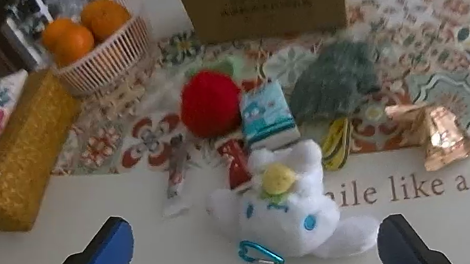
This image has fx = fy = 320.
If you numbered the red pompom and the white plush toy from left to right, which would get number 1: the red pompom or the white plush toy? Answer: the red pompom
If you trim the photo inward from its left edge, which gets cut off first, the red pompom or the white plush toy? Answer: the red pompom
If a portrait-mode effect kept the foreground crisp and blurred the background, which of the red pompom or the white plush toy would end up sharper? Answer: the white plush toy
